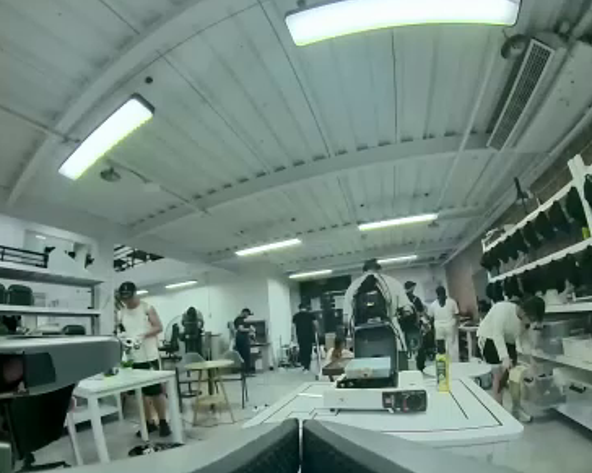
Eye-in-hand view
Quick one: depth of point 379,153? 9.1 feet
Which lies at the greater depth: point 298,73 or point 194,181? point 194,181
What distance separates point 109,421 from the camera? 7.3 feet
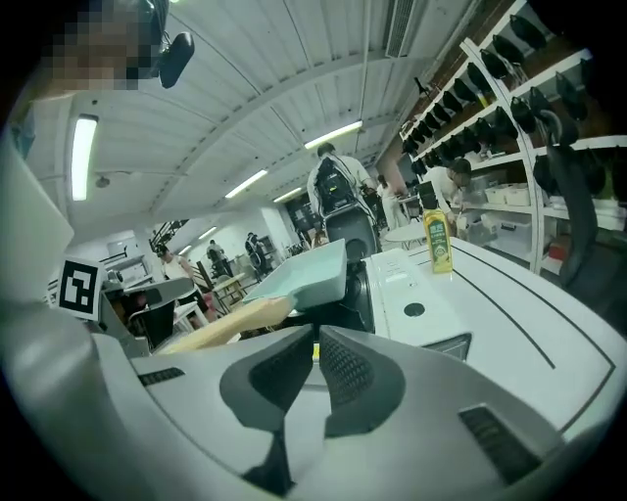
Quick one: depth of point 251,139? 7.7 feet
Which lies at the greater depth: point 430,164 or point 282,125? point 282,125
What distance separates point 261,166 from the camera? 11.8 feet
